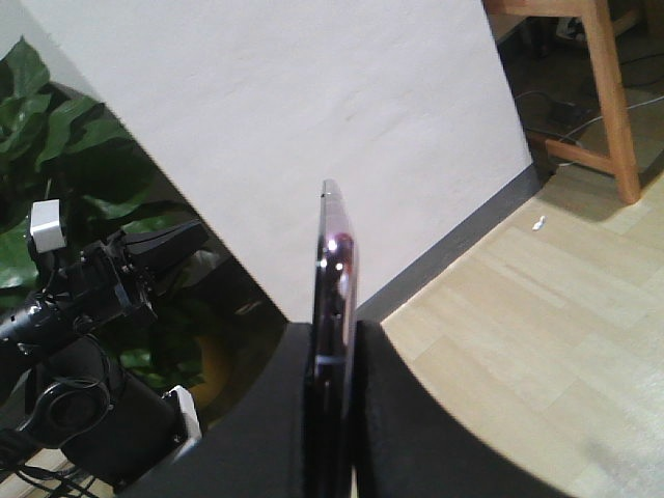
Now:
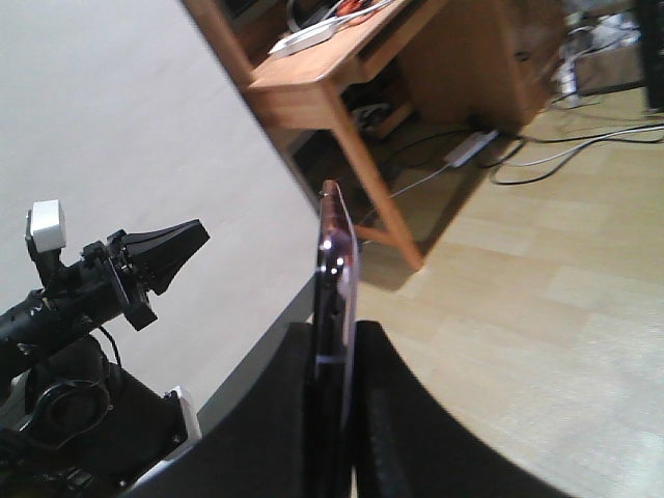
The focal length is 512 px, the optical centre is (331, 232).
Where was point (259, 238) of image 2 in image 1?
[456, 139]
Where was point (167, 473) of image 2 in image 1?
on the gripper
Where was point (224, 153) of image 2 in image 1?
[442, 34]
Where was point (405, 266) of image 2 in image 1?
[614, 197]
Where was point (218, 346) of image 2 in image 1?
[393, 245]
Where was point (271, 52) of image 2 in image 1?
out of view
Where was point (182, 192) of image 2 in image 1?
[391, 73]
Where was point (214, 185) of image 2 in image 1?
[424, 70]
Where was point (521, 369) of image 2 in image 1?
out of view
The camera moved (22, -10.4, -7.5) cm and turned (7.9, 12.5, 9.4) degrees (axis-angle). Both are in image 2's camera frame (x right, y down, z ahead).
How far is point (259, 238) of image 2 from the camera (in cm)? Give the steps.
In image 1: (456, 139)
Lens distortion: small
Without the rotation = (456, 139) rotated by (-7.9, -12.5, -9.4) degrees = (331, 203)
Shift in x = 331 − 259 = 72 px
Pixels from centre = 331 − 331 = 0 px
Depth = (focal length × move right − pixels from centre × move ahead) ÷ shift = (512 × 22 − 0 × (-7.5)) ÷ 72 = (11264 − 0) ÷ 72 = 11264 ÷ 72 = 156.4 cm
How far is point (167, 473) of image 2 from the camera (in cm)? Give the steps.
In image 1: it moves with the camera, so can't triangulate
Estimated depth ≈ 6.2 cm
